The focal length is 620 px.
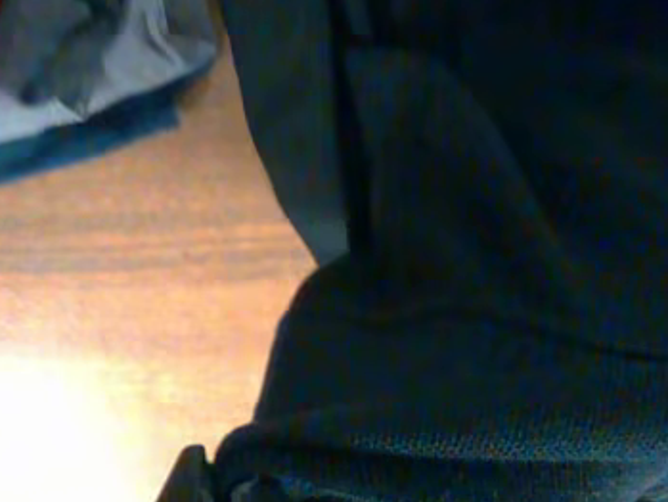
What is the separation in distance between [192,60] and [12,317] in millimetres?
191

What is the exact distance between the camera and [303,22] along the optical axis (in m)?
0.33

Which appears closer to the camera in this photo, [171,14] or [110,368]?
[171,14]

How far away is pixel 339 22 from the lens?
334 millimetres

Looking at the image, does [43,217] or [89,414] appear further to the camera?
[89,414]

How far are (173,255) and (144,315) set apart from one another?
4.1 cm

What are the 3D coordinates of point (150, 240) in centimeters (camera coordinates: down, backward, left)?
(-0.6, -35.8, 11.0)

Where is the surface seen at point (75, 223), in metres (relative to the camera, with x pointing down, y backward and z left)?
(-0.017, -0.351, 0.154)

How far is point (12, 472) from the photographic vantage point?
37.5 centimetres

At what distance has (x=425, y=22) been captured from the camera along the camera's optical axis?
33.6 cm

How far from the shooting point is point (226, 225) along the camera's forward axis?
362 mm

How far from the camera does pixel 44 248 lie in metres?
0.35

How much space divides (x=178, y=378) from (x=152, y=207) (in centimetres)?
10.7

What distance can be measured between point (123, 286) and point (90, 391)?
0.238 feet

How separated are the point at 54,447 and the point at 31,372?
52mm

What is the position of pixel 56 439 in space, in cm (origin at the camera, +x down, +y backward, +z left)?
(12.2, -37.4, 17.8)

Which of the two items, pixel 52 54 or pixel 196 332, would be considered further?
pixel 196 332

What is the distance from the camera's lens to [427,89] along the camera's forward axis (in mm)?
320

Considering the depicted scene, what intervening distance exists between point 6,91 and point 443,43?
8.47 inches

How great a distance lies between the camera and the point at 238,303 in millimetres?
371

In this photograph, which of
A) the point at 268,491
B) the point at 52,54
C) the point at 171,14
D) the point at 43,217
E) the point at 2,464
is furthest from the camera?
the point at 2,464

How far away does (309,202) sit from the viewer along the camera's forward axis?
1.135 feet

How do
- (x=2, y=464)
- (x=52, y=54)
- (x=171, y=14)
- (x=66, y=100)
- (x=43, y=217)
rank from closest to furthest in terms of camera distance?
(x=52, y=54), (x=66, y=100), (x=171, y=14), (x=43, y=217), (x=2, y=464)
